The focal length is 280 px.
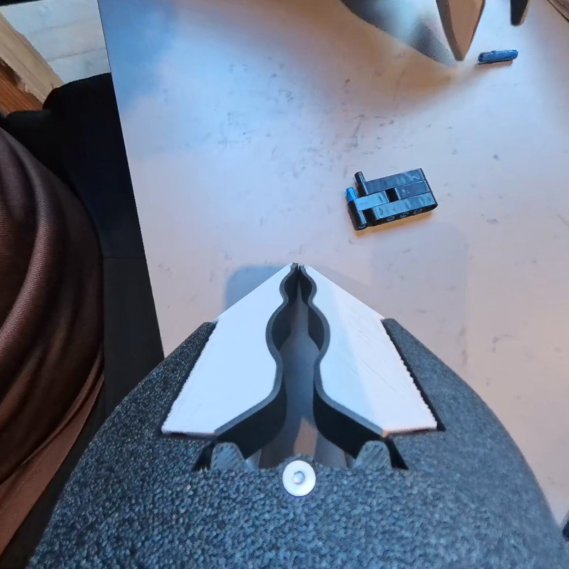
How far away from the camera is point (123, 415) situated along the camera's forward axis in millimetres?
68

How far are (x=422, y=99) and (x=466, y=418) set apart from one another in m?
0.195

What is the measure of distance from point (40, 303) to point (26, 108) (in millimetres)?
811

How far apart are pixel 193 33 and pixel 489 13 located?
0.668 ft

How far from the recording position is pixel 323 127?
179mm

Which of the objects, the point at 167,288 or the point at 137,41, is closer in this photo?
the point at 167,288

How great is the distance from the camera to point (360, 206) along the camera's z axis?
15.5 centimetres

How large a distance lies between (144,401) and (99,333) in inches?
8.00

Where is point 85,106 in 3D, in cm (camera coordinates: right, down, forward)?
(-19.3, -17.3, 30.0)

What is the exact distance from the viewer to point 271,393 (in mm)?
71

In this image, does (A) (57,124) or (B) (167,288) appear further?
(A) (57,124)

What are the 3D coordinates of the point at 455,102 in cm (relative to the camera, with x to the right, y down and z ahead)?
(10.8, -11.4, 17.8)

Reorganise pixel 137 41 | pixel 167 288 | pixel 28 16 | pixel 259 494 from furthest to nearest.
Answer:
1. pixel 28 16
2. pixel 137 41
3. pixel 167 288
4. pixel 259 494

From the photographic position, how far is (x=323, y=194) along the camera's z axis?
0.167 meters

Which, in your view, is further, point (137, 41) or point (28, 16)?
point (28, 16)

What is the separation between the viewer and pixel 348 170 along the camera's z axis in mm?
170

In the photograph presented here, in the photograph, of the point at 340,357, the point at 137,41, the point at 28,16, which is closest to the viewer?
the point at 340,357

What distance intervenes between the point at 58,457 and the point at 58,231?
16.6cm

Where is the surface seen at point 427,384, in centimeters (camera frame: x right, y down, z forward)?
(3.8, 2.6, 7.1)

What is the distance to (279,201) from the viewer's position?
16.8 cm

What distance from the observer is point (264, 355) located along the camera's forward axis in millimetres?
82

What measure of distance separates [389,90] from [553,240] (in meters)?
0.133

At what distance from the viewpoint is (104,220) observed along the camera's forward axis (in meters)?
0.268
